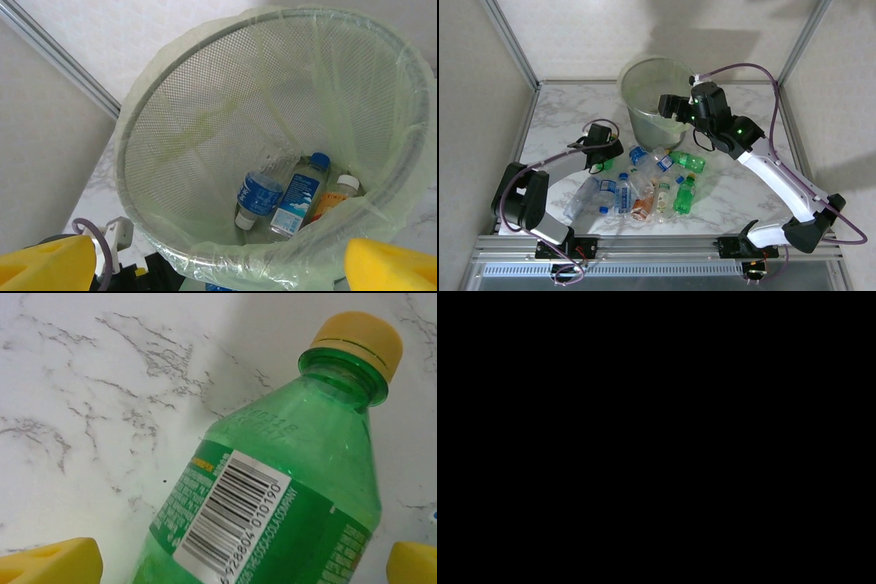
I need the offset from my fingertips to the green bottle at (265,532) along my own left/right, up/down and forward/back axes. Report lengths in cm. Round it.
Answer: right 1 centimetre / up 2 centimetres / back 1 centimetre
